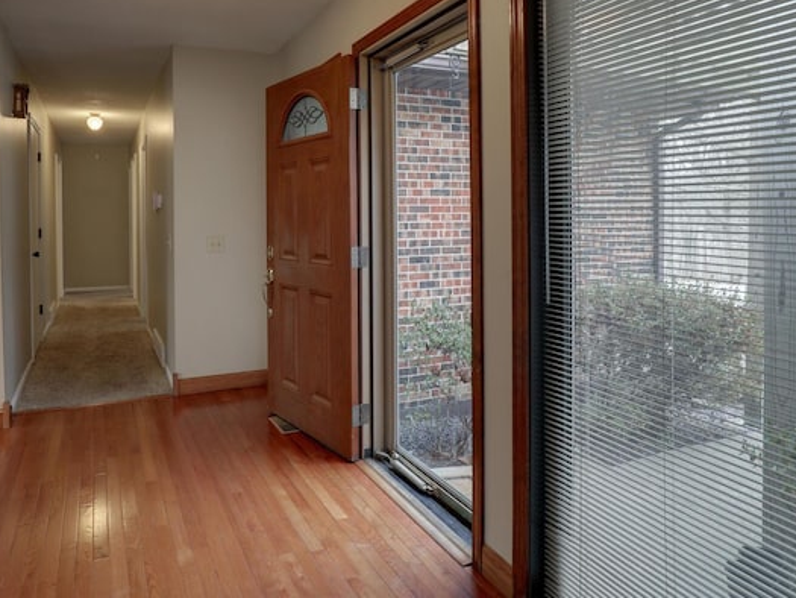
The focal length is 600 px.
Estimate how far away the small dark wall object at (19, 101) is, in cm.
402.9
